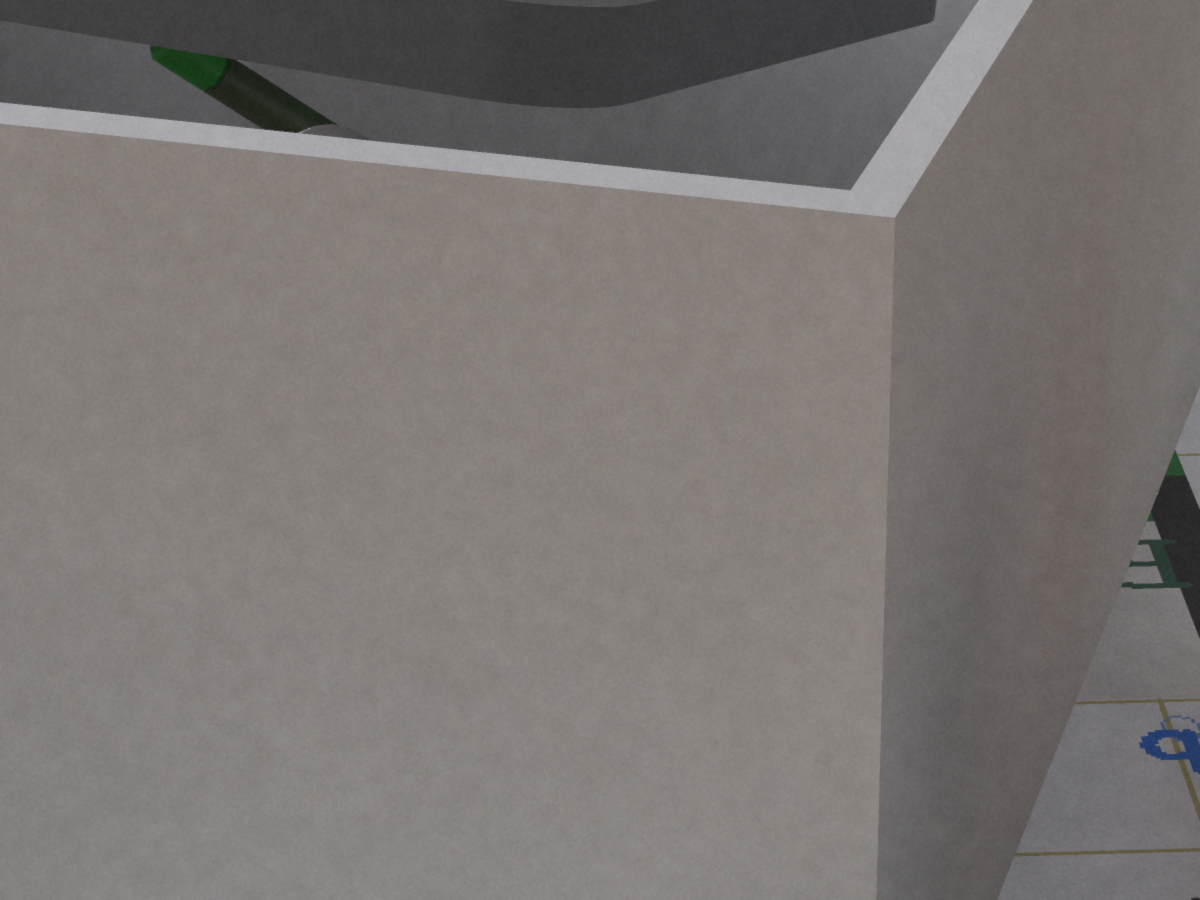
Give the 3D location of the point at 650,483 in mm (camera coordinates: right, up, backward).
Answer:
(7, -5, -538)

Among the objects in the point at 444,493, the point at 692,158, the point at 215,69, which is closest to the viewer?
the point at 444,493

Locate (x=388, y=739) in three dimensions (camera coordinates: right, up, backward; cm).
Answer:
(-3.2, -4.4, -57.0)

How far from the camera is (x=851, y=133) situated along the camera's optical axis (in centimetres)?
91.1

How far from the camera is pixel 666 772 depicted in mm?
558

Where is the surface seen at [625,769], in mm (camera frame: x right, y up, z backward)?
(4, -48, -560)

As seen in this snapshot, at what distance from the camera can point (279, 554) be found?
1.844ft

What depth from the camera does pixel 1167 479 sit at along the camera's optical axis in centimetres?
82.3

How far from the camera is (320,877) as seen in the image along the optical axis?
58.5 cm

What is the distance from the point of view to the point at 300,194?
53.5 centimetres

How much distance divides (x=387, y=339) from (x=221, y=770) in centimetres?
8.3

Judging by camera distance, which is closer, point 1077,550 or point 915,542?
point 915,542

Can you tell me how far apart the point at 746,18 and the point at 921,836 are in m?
0.169

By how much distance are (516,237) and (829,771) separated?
0.092m

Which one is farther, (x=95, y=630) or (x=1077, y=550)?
(x=1077, y=550)

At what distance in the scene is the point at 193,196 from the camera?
541mm

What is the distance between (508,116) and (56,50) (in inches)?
5.50

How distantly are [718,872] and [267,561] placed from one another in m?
0.083

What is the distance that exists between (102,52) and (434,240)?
350 millimetres

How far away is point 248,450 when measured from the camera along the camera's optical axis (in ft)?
1.824

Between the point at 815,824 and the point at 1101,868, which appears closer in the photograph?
the point at 815,824

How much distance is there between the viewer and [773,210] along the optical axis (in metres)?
0.514

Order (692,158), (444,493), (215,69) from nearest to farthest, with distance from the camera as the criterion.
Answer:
1. (444,493)
2. (215,69)
3. (692,158)
